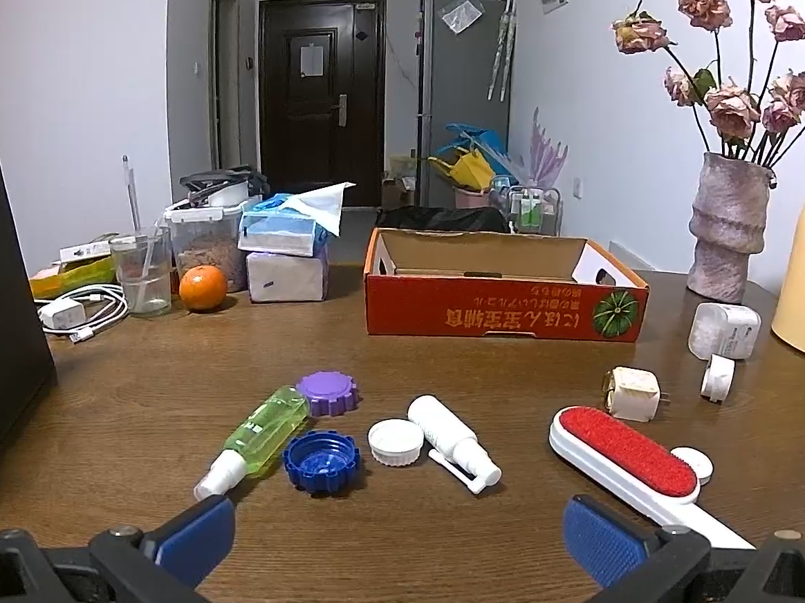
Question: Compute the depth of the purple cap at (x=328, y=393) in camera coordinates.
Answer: Close to 43.9 cm.

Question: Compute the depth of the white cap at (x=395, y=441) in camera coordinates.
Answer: Close to 38.6 cm.

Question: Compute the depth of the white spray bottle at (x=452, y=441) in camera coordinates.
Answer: Close to 37.5 cm.

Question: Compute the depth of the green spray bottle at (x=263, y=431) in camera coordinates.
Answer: Close to 37.4 cm.

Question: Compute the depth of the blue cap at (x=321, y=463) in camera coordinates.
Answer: Close to 37.6 cm.

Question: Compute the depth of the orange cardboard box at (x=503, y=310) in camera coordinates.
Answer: Close to 56.7 cm.

